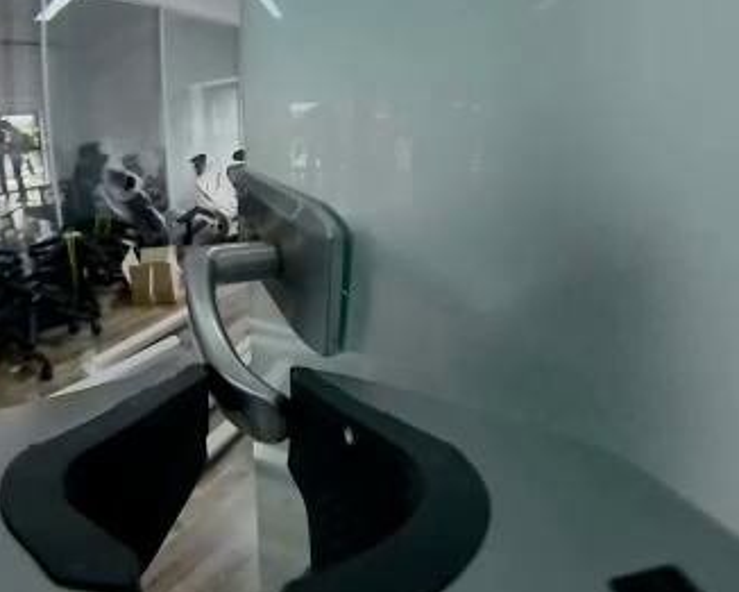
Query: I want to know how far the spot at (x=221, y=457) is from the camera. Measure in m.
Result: 1.119 meters
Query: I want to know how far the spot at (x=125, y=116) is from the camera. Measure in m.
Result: 2.076 meters
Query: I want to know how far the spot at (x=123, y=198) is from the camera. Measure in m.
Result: 1.858 meters
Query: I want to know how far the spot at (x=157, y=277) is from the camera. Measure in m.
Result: 1.817 meters
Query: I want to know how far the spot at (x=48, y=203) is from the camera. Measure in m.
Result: 1.717 meters
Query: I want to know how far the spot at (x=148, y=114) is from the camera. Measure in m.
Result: 2.276 meters
